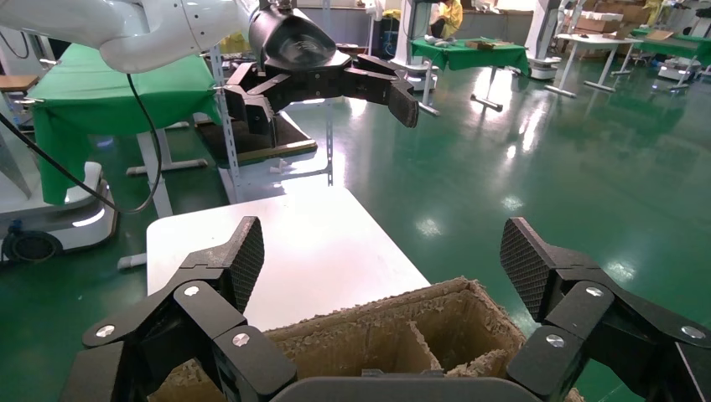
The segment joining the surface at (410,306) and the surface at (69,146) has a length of 146 centimetres.
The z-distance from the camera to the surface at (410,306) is 44 centimetres.
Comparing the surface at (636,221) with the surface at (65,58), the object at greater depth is the surface at (636,221).
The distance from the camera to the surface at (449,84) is 491 centimetres.
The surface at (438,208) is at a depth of 239 centimetres.
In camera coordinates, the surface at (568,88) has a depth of 496 centimetres.
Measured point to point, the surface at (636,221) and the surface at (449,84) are 317 centimetres apart.
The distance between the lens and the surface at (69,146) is 132 centimetres.
